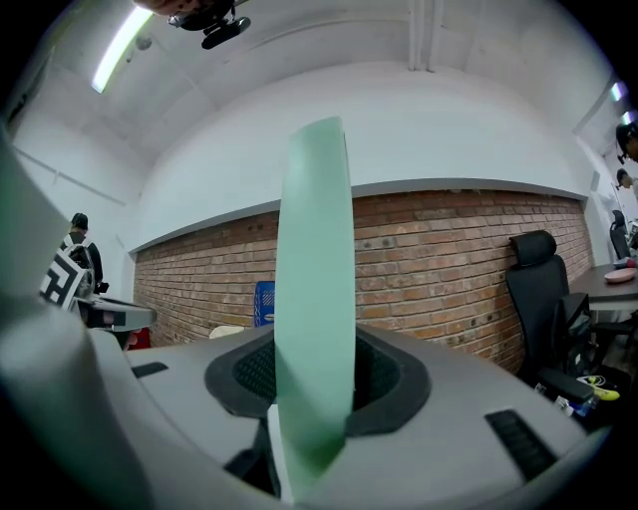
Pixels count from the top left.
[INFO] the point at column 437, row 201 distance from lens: 0.620 m
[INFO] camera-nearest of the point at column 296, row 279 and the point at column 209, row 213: the point at column 296, row 279
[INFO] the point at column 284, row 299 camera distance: 0.091 m
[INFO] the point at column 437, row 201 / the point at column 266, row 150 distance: 0.949 m
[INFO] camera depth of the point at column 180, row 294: 0.897 m
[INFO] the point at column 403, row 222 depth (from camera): 0.645 m
